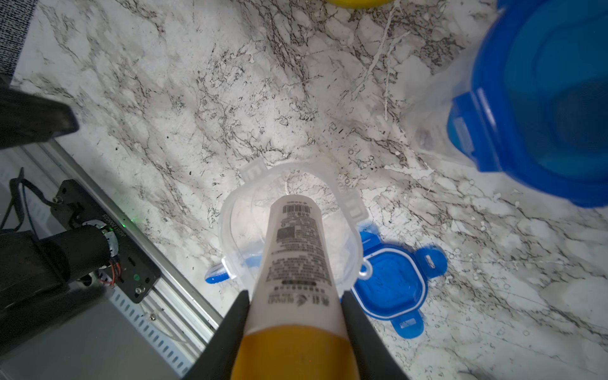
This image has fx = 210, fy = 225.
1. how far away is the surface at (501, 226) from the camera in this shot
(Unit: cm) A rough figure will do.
Around 22 centimeters.
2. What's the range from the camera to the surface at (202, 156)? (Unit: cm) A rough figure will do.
Roughly 27 centimeters from the viewpoint.
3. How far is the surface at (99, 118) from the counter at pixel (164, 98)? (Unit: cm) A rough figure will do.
I get 11 centimeters.
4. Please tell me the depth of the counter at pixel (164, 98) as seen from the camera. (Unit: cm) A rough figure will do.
About 27 centimeters from the camera.
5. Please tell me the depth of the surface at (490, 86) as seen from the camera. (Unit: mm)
I'd say 80 millimeters.
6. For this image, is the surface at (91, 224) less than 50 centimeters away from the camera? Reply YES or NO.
YES
